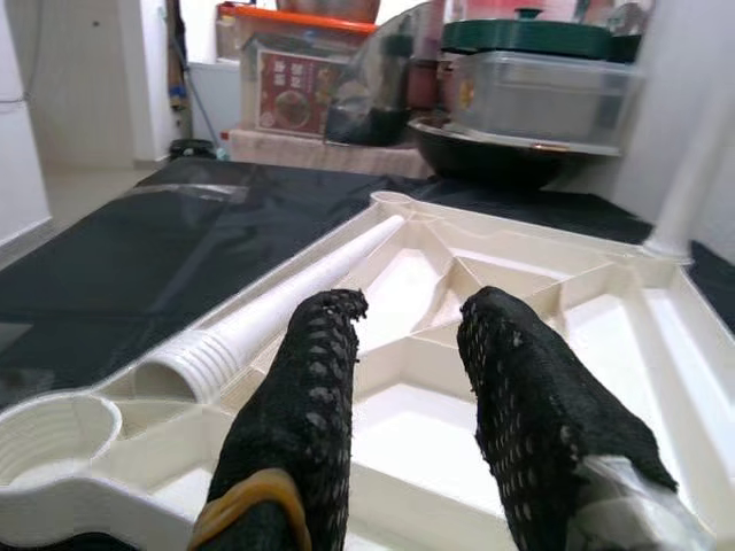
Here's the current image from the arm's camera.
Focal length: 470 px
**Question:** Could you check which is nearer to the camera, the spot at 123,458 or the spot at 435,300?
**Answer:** spot at 123,458

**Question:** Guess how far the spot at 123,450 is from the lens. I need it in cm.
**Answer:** 18.1

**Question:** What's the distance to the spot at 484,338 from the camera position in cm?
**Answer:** 8.6

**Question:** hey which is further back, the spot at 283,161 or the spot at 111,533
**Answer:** spot at 283,161

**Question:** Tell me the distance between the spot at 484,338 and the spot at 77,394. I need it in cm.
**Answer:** 19.1

